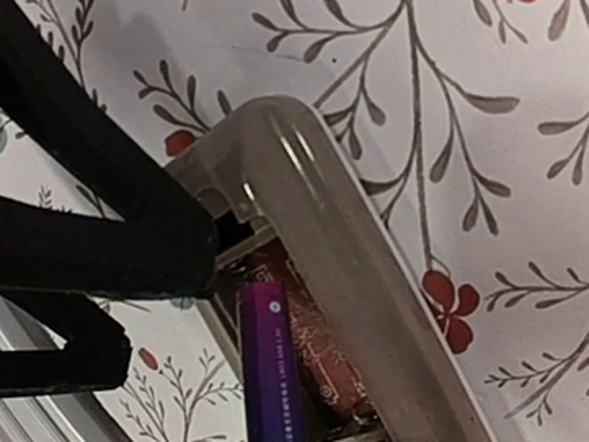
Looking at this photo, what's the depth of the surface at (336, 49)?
11.7 centimeters
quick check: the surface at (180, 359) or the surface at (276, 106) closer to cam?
the surface at (276, 106)
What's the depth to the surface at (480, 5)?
10.0 centimeters
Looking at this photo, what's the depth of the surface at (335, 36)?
11.6 centimeters
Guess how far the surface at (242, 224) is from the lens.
11.3 centimeters
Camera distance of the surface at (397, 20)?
10.9 centimeters
